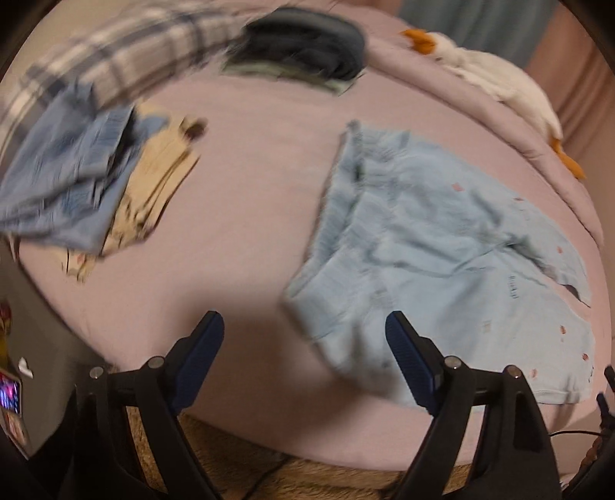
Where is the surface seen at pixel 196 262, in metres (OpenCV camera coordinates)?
(-0.086, 0.009, 0.168)

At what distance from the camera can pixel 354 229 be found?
18.1 cm

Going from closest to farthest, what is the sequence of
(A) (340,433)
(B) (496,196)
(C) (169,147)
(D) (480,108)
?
(A) (340,433)
(C) (169,147)
(B) (496,196)
(D) (480,108)

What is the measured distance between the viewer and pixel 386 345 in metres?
0.153

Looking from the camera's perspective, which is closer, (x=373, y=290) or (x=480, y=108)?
(x=373, y=290)

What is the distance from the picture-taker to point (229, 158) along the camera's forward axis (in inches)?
8.76

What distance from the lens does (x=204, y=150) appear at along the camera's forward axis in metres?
0.223

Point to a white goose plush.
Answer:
[500,84]

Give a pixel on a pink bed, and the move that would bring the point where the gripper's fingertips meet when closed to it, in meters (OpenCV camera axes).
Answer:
[250,184], offset (-0.054, -0.097, 0.079)

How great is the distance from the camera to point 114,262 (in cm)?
15.3

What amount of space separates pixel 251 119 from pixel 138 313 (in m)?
0.250

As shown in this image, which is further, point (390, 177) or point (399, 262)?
point (390, 177)

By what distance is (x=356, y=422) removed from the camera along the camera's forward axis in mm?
132

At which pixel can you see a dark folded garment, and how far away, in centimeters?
(304,49), 27.3 centimeters

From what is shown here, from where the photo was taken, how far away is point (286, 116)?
0.272 metres

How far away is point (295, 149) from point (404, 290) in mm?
181

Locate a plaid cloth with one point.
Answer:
(126, 57)

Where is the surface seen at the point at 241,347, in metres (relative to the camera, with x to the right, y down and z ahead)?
(-0.045, 0.065, 0.147)

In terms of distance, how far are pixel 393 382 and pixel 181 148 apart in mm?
271

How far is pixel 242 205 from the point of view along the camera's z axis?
19.8 centimetres

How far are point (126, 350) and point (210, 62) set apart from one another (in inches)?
20.60
